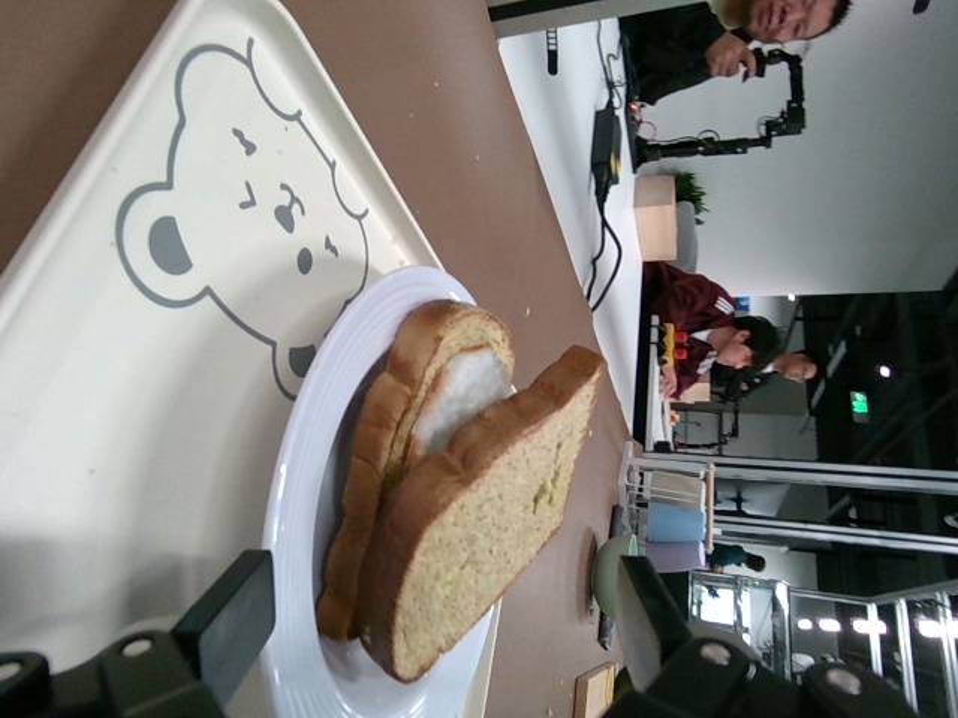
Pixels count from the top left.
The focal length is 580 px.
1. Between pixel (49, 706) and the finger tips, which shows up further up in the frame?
The finger tips are further up in the frame.
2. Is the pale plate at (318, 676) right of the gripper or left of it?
Going by the photo, left.
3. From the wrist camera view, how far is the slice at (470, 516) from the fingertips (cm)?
5.3 centimetres in a straight line.
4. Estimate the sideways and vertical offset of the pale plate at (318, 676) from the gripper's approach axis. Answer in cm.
It's 4.4 centimetres to the left and 4.1 centimetres down in the gripper's frame.
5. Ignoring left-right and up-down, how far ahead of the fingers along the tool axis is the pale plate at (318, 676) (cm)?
The pale plate at (318, 676) is 2.0 centimetres ahead.
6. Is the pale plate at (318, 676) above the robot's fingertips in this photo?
No.
